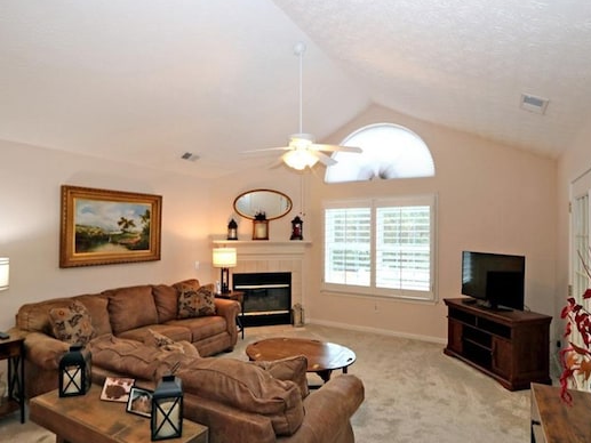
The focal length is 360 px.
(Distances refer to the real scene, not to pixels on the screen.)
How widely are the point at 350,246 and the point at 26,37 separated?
15.7 feet

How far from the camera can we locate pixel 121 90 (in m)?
3.68

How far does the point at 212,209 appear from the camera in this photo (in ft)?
21.6

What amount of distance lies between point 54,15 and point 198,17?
1.03 metres

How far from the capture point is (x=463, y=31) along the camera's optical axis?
2.31 m

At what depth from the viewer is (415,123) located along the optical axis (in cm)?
556

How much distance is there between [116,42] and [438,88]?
9.73ft

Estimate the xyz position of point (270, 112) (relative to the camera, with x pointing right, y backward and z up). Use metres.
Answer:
(-0.34, -5.04, 1.49)

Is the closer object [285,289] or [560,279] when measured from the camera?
[560,279]

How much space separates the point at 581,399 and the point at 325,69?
4001 mm

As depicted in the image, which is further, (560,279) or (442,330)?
(442,330)

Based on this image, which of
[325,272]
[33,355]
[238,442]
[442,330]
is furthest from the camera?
[325,272]

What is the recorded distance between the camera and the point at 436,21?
7.64 feet

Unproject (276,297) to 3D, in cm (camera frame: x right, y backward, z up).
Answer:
(-34, -644, -135)

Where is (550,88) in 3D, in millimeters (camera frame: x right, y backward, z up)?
(1859, -2603, 969)

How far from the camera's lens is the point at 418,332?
5.46 meters

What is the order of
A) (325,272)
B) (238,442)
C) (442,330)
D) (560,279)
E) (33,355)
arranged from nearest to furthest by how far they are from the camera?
(238,442) < (33,355) < (560,279) < (442,330) < (325,272)

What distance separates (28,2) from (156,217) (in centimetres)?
330

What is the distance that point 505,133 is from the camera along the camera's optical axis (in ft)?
13.9

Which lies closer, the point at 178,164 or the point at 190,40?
the point at 190,40

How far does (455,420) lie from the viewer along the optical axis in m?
3.07

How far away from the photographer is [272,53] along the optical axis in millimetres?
3950

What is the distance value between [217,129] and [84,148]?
1.62 m
